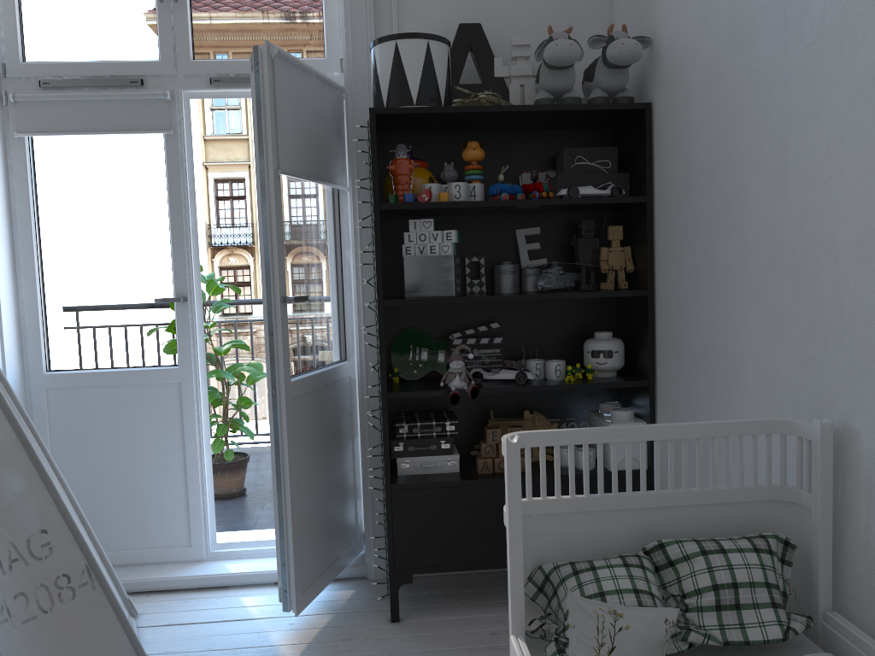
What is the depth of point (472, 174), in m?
2.50
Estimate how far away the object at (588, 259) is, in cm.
267.3
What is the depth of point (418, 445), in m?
2.63
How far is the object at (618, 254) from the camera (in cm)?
261.8
